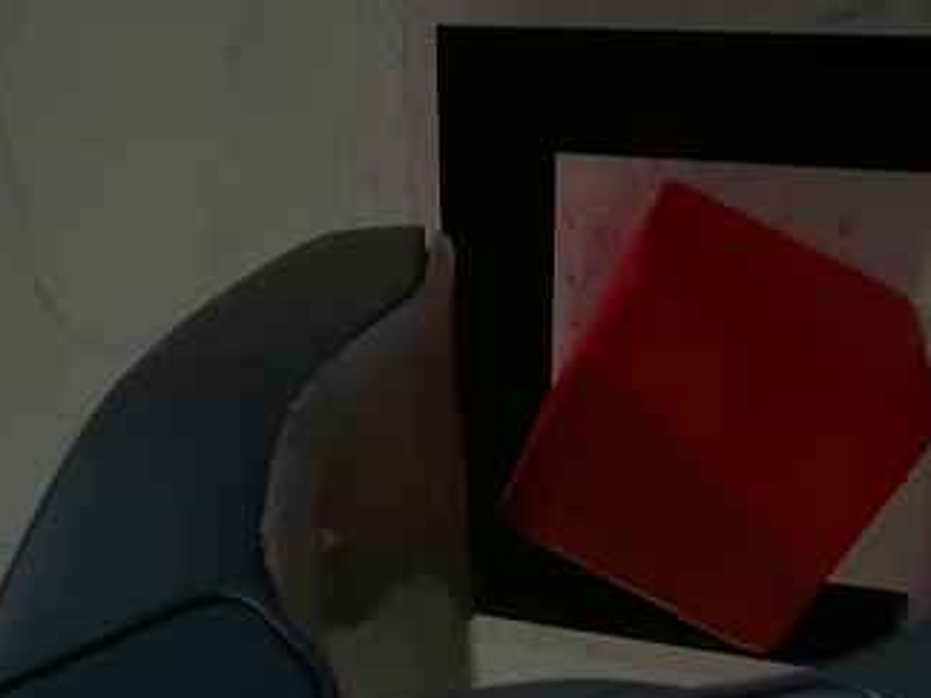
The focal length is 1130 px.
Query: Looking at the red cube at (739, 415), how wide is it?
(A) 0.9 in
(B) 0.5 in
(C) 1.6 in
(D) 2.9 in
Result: C
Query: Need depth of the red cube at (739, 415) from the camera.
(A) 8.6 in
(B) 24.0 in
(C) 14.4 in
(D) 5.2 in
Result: D
